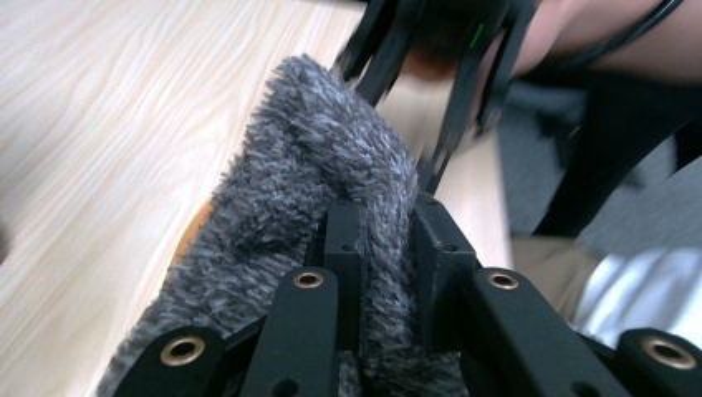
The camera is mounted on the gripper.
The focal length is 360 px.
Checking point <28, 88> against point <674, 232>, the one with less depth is point <28, 88>.
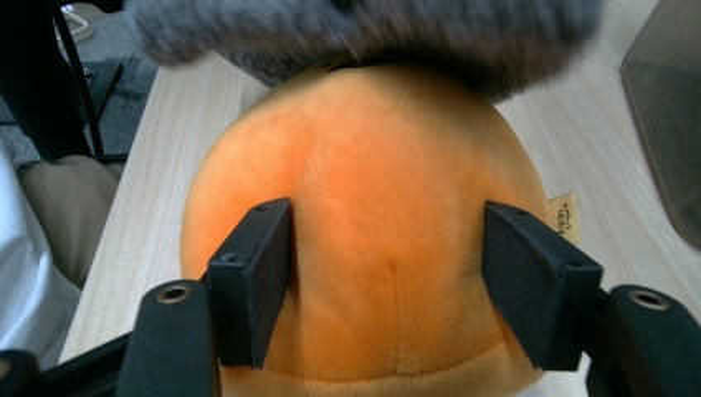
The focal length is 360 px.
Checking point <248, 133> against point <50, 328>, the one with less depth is point <248, 133>.
